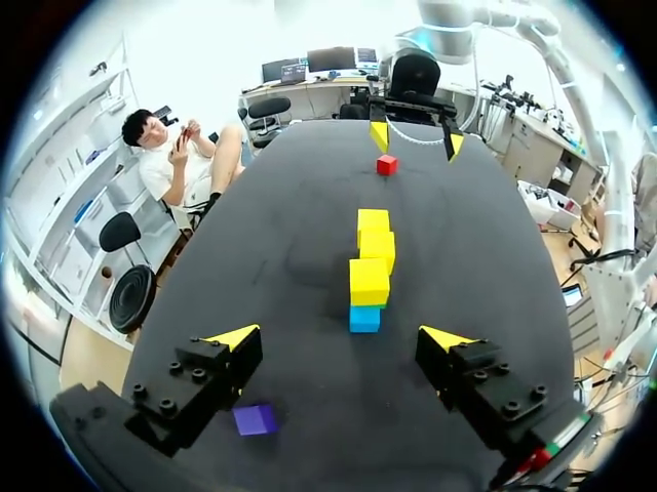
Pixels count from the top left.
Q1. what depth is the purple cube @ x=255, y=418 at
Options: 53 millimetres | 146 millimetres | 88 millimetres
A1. 146 millimetres

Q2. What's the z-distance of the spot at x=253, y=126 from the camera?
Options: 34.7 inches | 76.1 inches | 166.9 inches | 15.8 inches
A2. 76.1 inches

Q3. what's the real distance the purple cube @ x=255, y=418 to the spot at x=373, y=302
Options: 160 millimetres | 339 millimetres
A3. 160 millimetres

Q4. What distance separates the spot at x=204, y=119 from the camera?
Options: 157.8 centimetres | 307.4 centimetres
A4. 157.8 centimetres

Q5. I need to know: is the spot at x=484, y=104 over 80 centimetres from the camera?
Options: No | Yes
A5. Yes

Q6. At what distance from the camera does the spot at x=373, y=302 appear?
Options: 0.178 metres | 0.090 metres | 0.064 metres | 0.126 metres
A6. 0.178 metres

